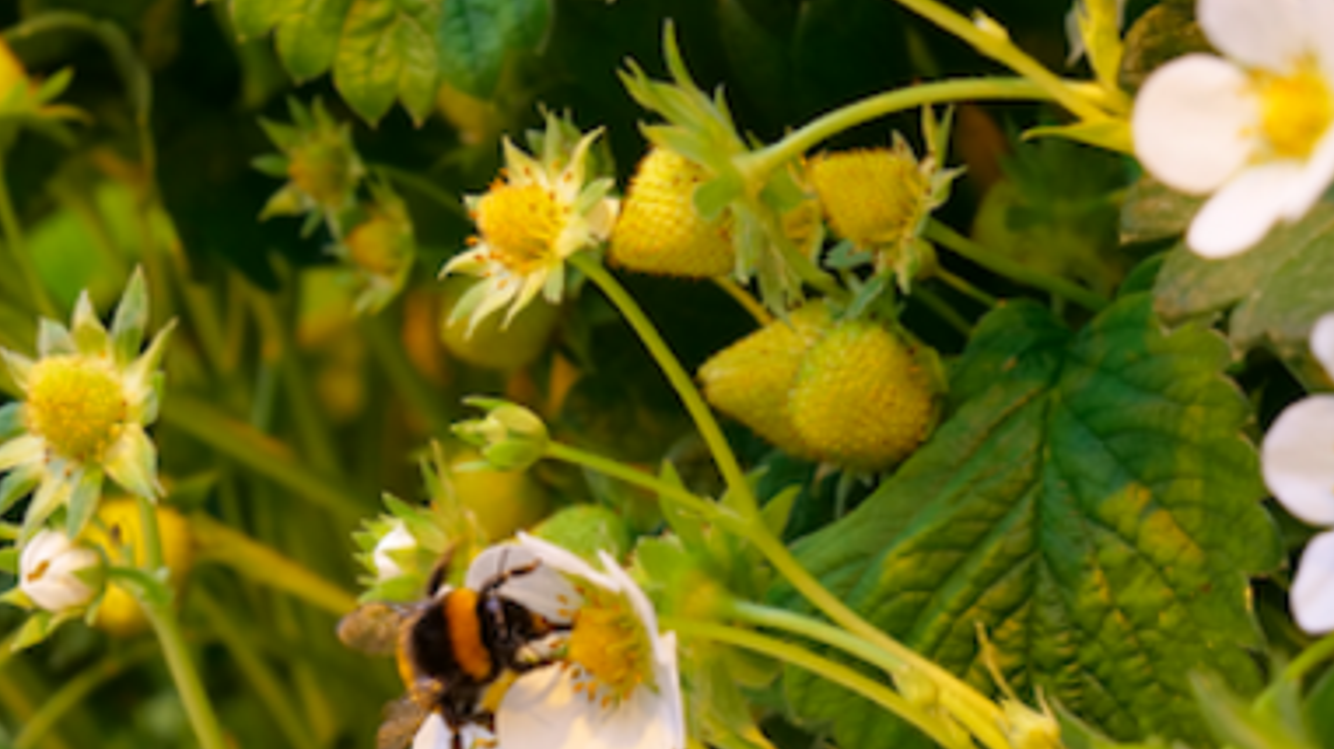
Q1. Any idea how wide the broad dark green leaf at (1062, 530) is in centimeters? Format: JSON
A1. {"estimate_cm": 5.9}

